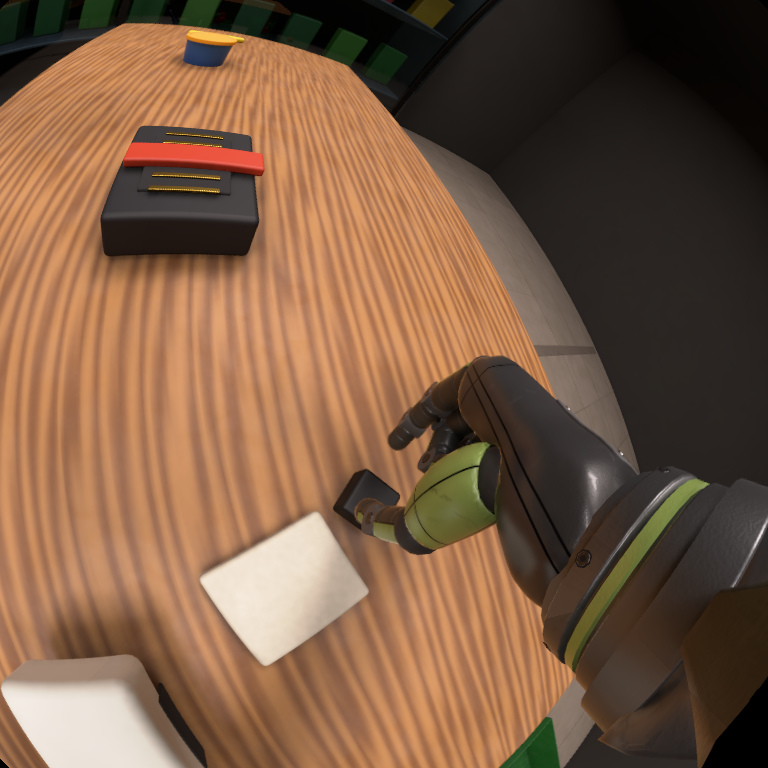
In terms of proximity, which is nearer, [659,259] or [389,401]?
[389,401]

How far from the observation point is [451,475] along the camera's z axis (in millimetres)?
98

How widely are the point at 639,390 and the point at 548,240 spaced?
2.434m

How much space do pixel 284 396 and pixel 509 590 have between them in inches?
11.16

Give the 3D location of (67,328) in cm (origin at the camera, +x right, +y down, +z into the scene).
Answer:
(-21.9, -3.8, 14.5)

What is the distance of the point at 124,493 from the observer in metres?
0.139

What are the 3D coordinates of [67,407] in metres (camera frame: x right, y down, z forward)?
(-0.198, 0.015, 0.133)

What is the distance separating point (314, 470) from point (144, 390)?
0.129 metres

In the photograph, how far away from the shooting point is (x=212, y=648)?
0.127 meters

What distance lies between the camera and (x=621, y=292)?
3.232 meters

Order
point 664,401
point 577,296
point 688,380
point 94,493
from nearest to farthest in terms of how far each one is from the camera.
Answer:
point 94,493, point 688,380, point 664,401, point 577,296

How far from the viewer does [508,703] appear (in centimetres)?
20.1

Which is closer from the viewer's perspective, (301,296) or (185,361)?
(185,361)

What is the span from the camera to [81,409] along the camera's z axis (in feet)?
0.455

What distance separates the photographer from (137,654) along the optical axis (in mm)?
99

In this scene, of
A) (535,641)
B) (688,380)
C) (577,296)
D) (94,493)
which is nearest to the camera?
(94,493)

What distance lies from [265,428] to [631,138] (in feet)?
17.390

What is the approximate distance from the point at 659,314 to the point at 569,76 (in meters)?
3.639

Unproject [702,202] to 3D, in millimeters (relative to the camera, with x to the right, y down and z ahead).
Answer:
(3815, -2174, 2053)

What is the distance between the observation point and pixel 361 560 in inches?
8.08

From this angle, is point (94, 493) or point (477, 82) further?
point (477, 82)

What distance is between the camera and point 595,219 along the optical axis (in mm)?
3310

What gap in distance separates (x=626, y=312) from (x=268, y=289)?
4.413 metres
